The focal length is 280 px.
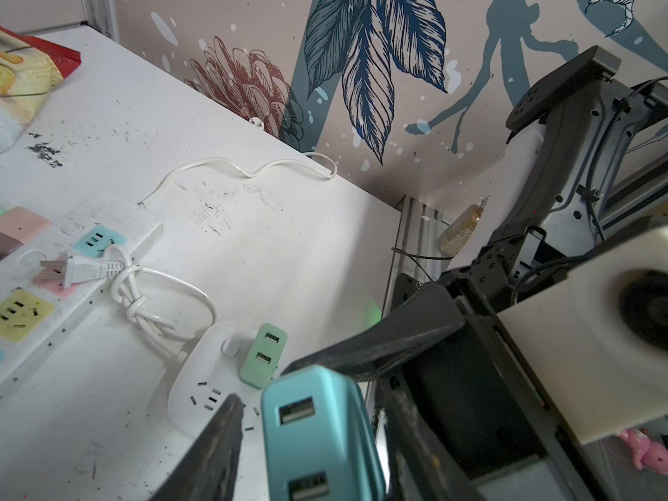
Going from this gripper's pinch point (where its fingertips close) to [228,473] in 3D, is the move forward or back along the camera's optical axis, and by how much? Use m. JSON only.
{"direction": "back", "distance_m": 0.021}

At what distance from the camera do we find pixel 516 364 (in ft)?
0.401

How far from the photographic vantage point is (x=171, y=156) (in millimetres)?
412

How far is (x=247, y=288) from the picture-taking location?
13.68 inches

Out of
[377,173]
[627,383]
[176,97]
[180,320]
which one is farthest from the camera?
[377,173]

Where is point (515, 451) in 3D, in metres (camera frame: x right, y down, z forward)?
(0.062, 0.065, 0.104)

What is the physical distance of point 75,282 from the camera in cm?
24.5

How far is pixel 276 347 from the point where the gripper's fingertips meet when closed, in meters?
0.160

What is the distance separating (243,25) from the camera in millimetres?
481

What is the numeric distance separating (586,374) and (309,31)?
0.536 m

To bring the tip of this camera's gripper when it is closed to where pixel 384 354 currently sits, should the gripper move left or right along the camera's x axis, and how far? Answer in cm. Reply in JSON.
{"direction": "right", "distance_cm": 2.7}

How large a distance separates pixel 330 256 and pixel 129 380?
0.279m

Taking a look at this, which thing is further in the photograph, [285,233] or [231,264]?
[285,233]

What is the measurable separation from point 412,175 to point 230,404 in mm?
565

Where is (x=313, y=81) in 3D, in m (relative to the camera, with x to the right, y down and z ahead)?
(-0.040, -0.292, 0.513)

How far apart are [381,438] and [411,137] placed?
45.3cm

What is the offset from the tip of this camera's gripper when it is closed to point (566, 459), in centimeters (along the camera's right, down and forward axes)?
(8.7, 1.8, 1.0)

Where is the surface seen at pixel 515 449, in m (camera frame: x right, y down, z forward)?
(0.063, 0.065, 0.104)

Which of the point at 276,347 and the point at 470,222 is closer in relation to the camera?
the point at 276,347

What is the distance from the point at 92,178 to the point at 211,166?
0.510 ft

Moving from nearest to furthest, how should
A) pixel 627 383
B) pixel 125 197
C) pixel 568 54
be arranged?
1. pixel 627 383
2. pixel 125 197
3. pixel 568 54

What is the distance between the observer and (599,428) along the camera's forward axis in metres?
0.106

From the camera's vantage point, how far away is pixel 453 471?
66 millimetres

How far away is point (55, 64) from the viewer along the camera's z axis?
34.4cm

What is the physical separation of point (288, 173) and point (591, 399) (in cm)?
46.7

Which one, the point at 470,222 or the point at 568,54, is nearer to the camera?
the point at 568,54

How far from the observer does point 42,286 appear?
232 millimetres
